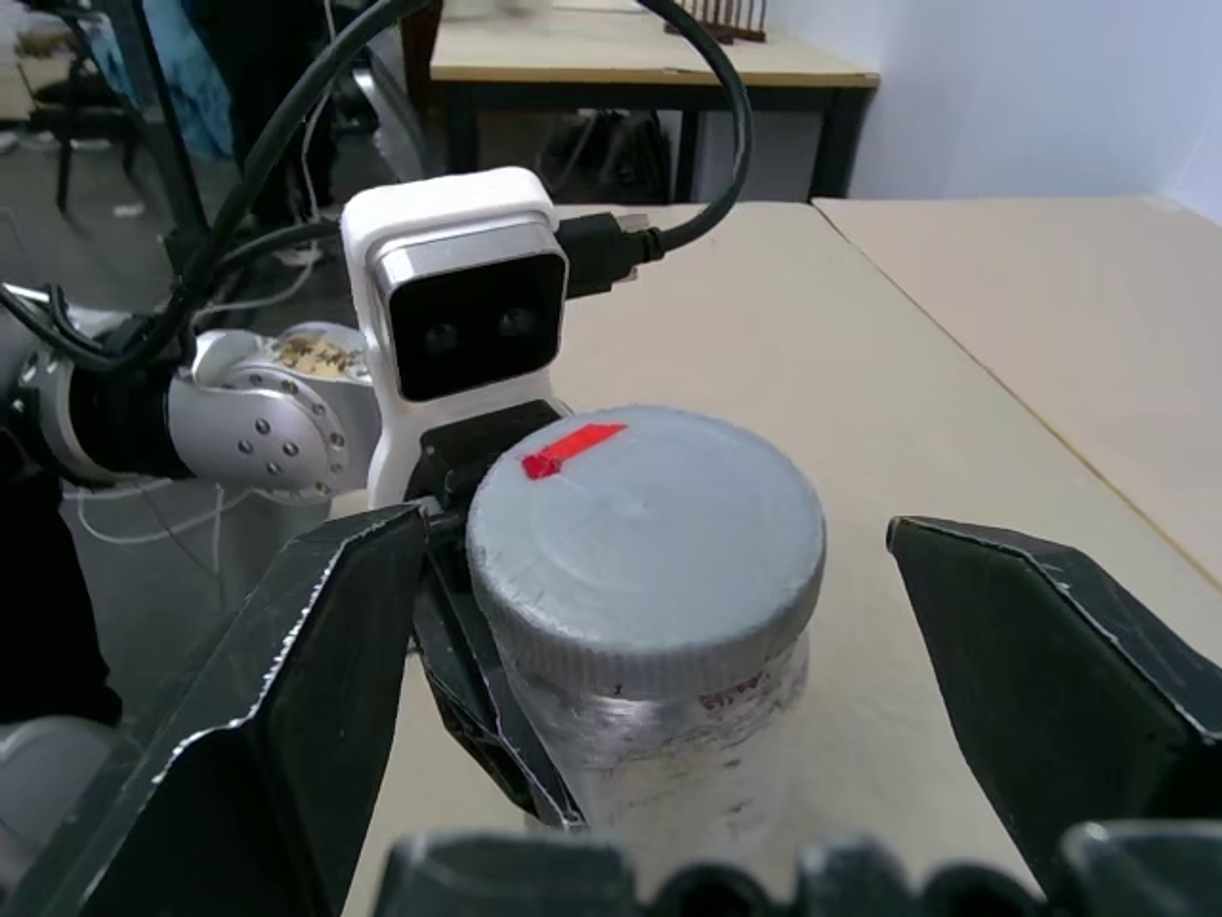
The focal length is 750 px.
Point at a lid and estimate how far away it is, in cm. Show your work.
Pixel: (644, 545)
Edges: (468, 553), (821, 553)
Apparent size = 821 - 468 = 353 px
Physical size ~ 4.9 cm
Depth = focal length * physical size / apparent size = 750 * 4.9 / 353 = 10.4 cm
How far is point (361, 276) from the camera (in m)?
0.157
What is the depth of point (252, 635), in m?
0.064
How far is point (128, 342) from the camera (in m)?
0.271
